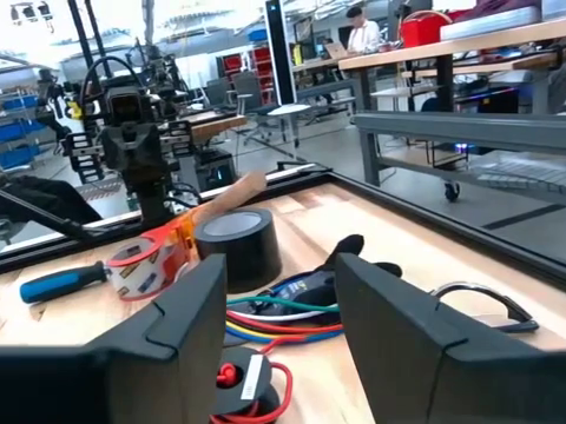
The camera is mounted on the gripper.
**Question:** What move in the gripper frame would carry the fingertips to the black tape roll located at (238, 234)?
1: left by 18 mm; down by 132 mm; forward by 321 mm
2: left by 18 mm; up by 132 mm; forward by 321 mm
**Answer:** 1

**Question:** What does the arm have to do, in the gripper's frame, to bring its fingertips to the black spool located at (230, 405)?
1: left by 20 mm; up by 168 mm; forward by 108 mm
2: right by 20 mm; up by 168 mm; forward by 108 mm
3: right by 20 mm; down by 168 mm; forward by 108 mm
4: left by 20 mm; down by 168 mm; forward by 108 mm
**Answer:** 4

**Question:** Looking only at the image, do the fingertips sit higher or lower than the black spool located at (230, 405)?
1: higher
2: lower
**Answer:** 1

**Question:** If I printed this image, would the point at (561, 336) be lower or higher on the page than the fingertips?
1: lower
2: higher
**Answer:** 1

